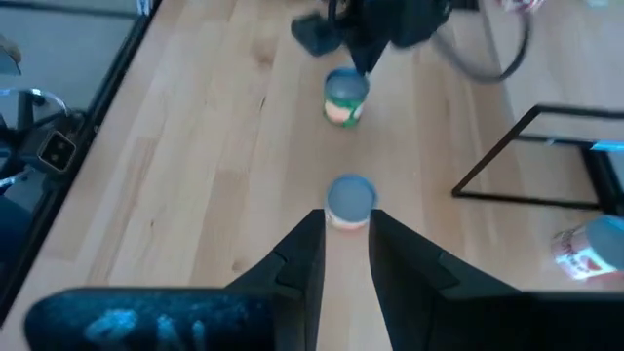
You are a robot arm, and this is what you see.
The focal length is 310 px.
Lateral offset, tool tip to the can at column 347, row 87? Reply in plain English. -> About 0.042 m to the right, I think.
Up or down, in the image from the gripper's camera, to point the fingers at the can at column 347, row 87? Reply in plain English. -> It has to go up to point at the can at column 347, row 87.
How far in front of the end effector tip, along its axis, is the can at column 347, row 87? Reply in plain English. -> About 0.348 m.
